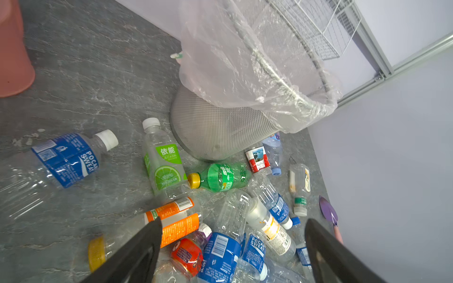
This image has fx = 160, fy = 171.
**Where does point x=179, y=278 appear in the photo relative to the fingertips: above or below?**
below

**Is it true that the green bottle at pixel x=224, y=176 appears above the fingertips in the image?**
yes

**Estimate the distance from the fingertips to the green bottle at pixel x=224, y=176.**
0.264 m

